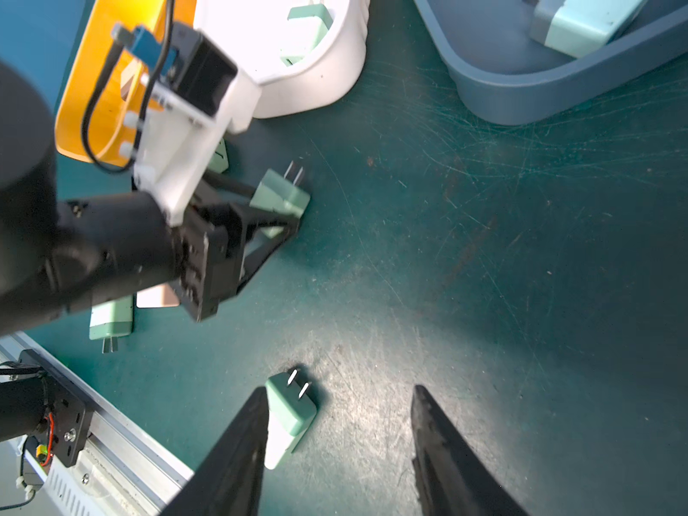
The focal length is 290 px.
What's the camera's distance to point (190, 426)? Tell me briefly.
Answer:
From the viewpoint of this photo, point (190, 426) is 28.0 centimeters away.
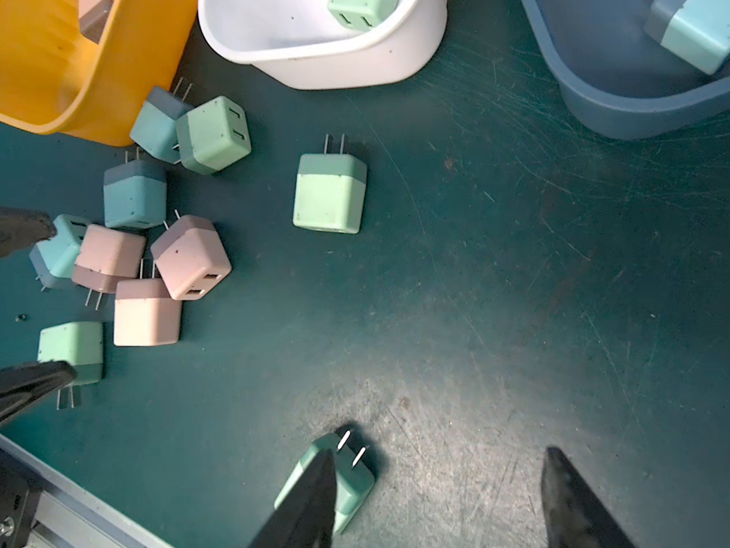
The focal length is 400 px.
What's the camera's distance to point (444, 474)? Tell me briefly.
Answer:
From the viewpoint of this photo, point (444, 474) is 24.0 centimeters away.
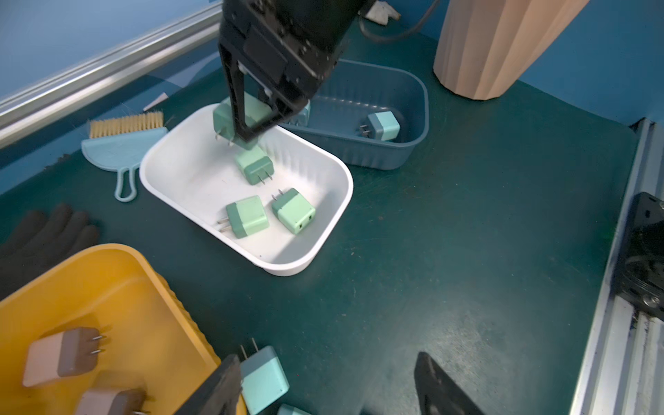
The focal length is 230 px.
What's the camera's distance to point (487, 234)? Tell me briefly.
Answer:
From the viewpoint of this photo, point (487, 234) is 33.0 centimeters away.
